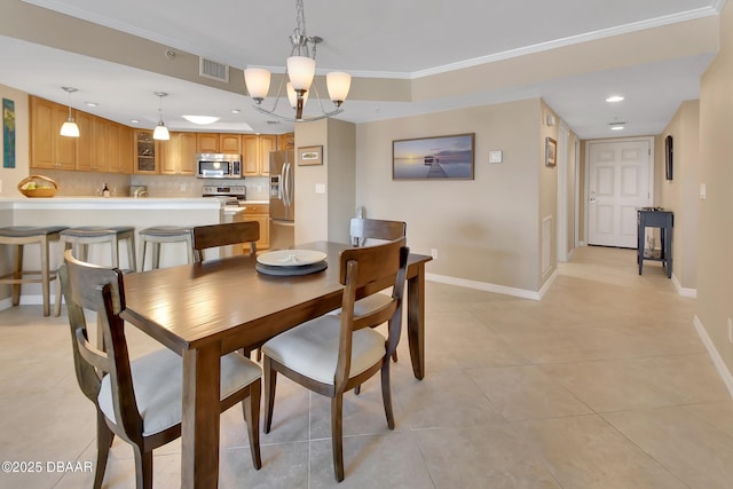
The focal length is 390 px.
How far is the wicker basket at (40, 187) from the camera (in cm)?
370.3
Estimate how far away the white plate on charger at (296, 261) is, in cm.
189.0
